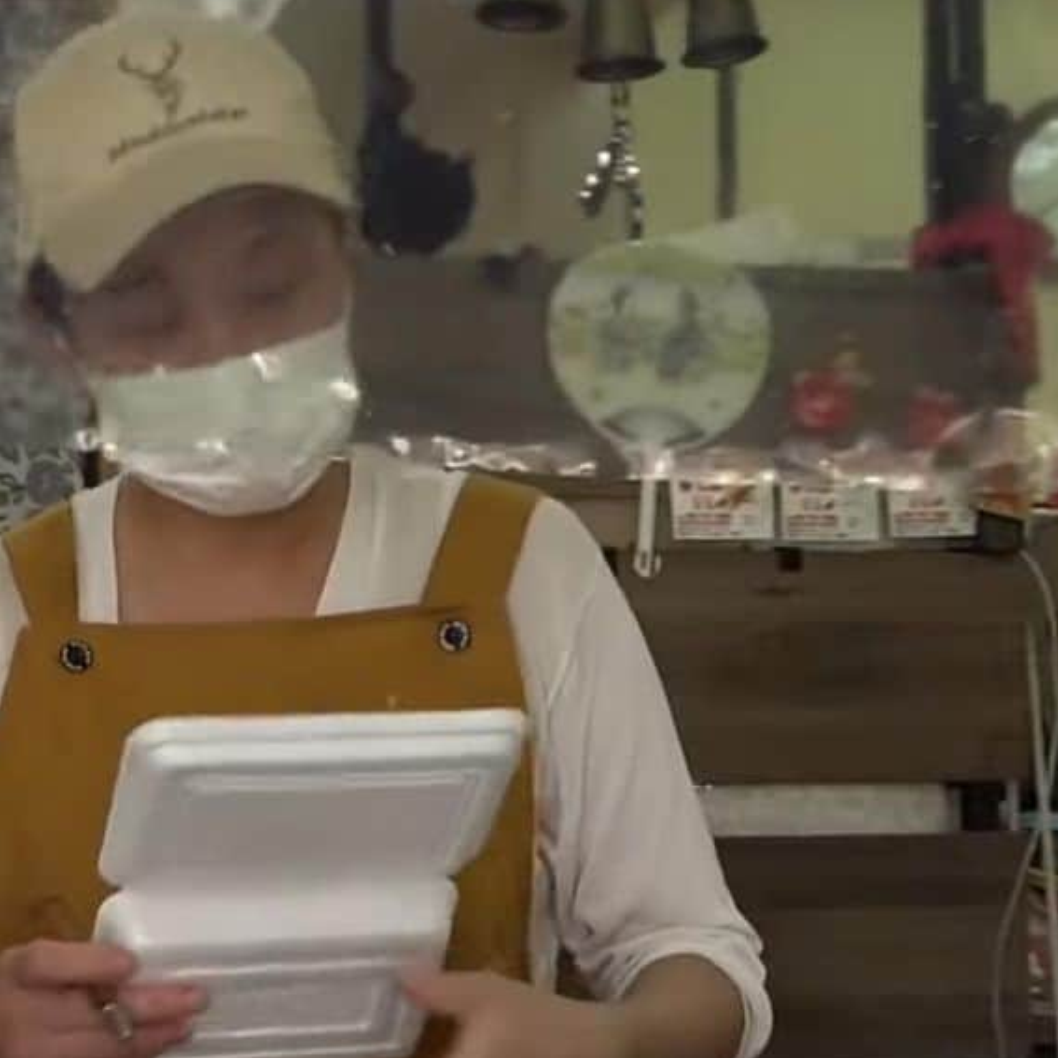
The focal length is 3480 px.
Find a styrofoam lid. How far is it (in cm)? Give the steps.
Pixel: (306, 793)
Edge pixels: (109, 818), (512, 773)
Span in pixels = sqrt((512 - 109)^2 + (818 - 773)^2) = 406 px
Physical span ≈ 19.3 cm
Distance from the camera = focal length * physical span / span in pixels = 3480 * 19.3 / 406 = 165.4 cm
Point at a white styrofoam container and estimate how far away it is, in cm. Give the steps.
Pixel: (297, 872)
Edge pixels: (148, 976), (517, 715)
Span in pixels = sqrt((517 - 148)^2 + (976 - 715)^2) = 452 px
Physical span ≈ 22.2 cm
Distance from the camera = focal length * physical span / span in pixels = 3480 * 22.2 / 452 = 170.9 cm
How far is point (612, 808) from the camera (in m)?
1.95
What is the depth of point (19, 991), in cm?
174.1
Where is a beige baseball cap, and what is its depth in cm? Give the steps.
Pixel: (159, 135)
Edge pixels: (19, 183), (308, 86)
Span in pixels = sqrt((308 - 19)^2 + (183 - 86)^2) = 305 px
Physical span ≈ 16.0 cm
Distance from the camera = focal length * physical span / span in pixels = 3480 * 16.0 / 305 = 182.6 cm
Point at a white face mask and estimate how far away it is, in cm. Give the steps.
Pixel: (236, 424)
Edge pixels: (105, 446), (359, 400)
Span in pixels = sqrt((359 - 105)^2 + (446 - 400)^2) = 258 px
Physical span ≈ 13.7 cm
Distance from the camera = focal length * physical span / span in pixels = 3480 * 13.7 / 258 = 184.8 cm
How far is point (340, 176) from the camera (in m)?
1.86
